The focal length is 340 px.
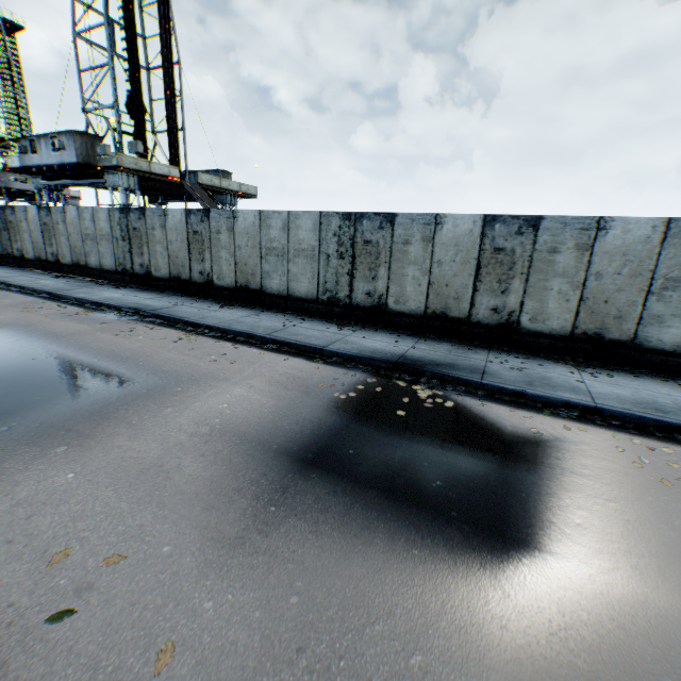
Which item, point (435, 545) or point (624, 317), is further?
point (624, 317)

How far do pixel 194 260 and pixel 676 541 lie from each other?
14.9 m

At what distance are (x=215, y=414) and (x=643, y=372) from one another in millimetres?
9440

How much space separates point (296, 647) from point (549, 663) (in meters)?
1.80

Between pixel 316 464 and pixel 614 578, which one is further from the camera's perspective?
pixel 316 464

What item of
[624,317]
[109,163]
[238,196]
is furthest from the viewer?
[238,196]

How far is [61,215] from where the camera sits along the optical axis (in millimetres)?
17203

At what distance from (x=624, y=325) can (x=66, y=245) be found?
23388 mm

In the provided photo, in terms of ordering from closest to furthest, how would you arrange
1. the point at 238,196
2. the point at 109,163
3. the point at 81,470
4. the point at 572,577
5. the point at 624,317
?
the point at 572,577
the point at 81,470
the point at 624,317
the point at 109,163
the point at 238,196

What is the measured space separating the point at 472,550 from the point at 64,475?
14.9ft

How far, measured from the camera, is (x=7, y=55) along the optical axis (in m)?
42.9

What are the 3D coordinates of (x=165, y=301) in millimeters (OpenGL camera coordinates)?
(-6607, 1466, -12852)

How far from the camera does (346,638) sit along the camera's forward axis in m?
2.49

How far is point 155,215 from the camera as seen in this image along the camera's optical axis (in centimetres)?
1419

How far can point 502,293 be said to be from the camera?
905 cm

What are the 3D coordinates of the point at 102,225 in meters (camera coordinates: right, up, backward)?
(-11.10, 5.39, -15.90)

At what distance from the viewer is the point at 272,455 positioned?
14.8 feet

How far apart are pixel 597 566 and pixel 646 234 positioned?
7.57 meters

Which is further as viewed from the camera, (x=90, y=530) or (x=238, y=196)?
(x=238, y=196)

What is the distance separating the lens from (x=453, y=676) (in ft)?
7.57

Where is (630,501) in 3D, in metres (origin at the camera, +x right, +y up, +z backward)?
(3.45, -1.92, -4.05)

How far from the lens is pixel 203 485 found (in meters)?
3.91

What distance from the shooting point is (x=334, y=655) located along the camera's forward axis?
93.8 inches
